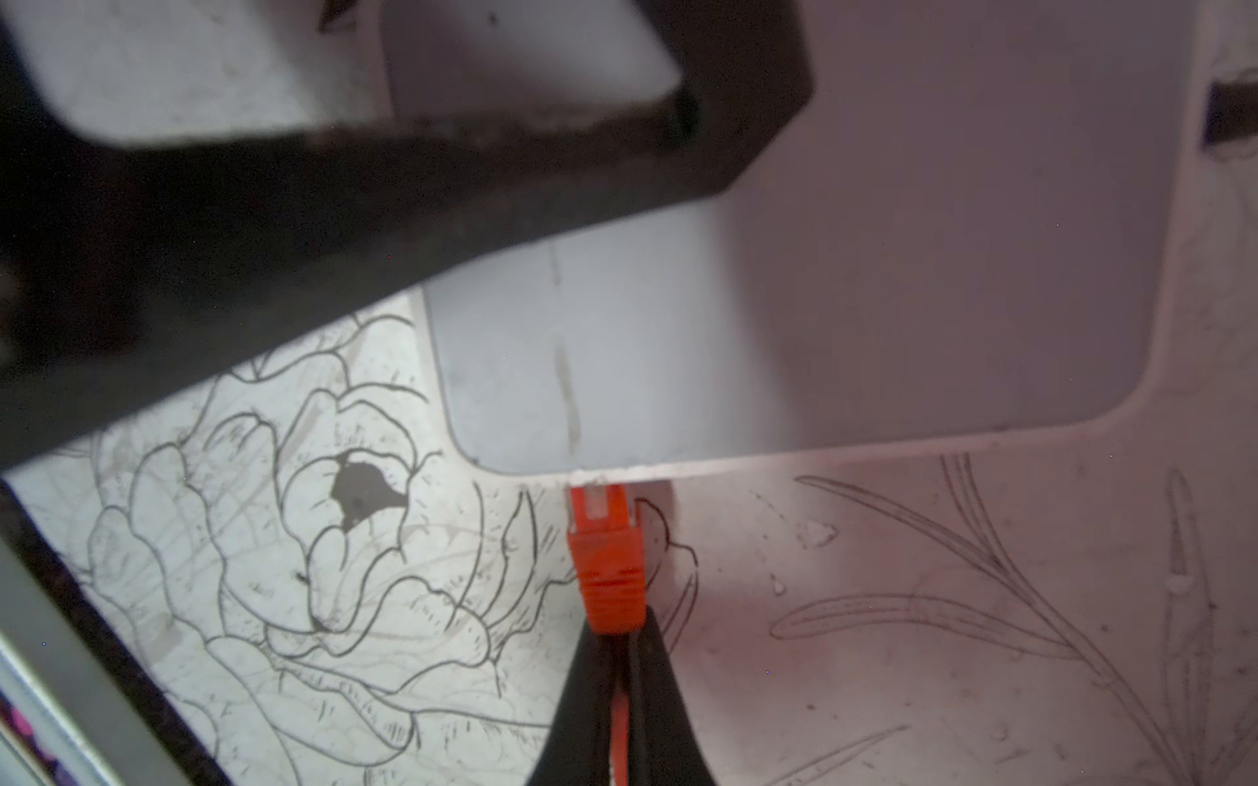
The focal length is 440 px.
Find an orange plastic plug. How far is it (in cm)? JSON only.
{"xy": [607, 557], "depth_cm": 7.8}
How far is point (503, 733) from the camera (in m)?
0.105
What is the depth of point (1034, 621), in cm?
9.4
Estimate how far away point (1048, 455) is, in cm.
8.6
